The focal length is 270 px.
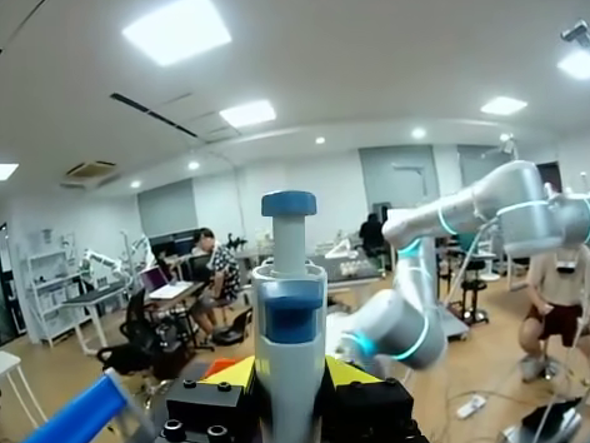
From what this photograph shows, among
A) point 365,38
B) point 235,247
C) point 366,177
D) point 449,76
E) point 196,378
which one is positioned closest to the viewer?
point 196,378

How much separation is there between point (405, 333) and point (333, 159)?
515.9 centimetres

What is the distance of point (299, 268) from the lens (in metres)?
0.082

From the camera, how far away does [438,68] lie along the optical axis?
2162 mm

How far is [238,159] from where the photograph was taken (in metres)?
4.953

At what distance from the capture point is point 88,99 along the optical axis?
162.9 centimetres

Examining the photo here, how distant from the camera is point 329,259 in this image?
2776 millimetres

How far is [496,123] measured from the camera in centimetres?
355.6

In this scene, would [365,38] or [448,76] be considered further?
[448,76]

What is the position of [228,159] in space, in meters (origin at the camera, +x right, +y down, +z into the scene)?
(-1.244, -1.193, 4.832)

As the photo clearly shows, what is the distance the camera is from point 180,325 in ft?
8.758

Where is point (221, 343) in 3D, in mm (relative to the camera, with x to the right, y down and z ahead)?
(-601, 985, 1949)

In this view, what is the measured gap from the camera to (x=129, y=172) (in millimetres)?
3936

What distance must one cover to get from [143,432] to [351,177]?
5315mm

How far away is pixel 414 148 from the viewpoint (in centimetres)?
520.9

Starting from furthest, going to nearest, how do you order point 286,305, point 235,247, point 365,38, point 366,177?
1. point 366,177
2. point 235,247
3. point 365,38
4. point 286,305

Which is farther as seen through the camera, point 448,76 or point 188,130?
point 188,130

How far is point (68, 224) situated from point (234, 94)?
3.948 meters

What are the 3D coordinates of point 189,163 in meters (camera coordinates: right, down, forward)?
(-1.853, -1.080, 4.398)

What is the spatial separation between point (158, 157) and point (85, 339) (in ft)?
10.222

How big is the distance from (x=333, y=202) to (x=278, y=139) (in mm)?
1811

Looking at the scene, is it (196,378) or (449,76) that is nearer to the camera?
(196,378)

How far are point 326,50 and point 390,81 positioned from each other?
1.009 m
